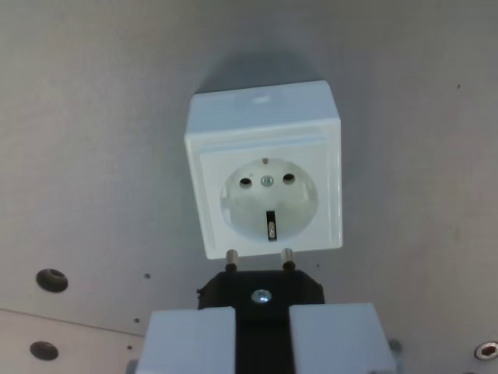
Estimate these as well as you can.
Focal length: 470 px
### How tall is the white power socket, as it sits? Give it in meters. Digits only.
0.050

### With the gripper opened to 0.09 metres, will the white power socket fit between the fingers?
yes

